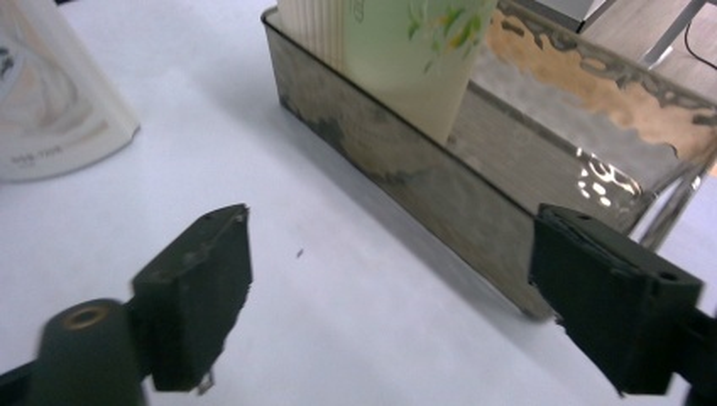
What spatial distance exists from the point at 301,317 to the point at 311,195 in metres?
0.086

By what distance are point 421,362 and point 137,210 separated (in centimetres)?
20.9

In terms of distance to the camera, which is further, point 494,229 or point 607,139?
point 607,139

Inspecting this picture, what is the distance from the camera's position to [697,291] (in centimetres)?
6.0

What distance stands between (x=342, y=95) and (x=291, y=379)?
0.166 m

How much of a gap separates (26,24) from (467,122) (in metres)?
0.293

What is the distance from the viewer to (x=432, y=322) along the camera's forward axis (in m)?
0.217

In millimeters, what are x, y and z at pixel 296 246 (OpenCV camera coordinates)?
(-40, 28, 240)

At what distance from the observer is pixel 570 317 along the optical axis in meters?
0.081

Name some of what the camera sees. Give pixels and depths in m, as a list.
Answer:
- tray wall (472, 203): 0.193 m

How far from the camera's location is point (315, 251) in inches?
9.39

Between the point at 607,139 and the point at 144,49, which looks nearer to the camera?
the point at 607,139

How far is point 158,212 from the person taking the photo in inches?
9.85

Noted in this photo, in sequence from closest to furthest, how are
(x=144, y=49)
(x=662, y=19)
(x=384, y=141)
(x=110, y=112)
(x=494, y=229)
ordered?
(x=494, y=229) → (x=384, y=141) → (x=110, y=112) → (x=144, y=49) → (x=662, y=19)

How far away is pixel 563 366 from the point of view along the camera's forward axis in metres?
0.206

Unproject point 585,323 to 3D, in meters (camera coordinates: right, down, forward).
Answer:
(0.048, 0.025, 0.076)

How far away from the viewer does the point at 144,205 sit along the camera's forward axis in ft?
0.829

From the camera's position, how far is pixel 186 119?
297 mm
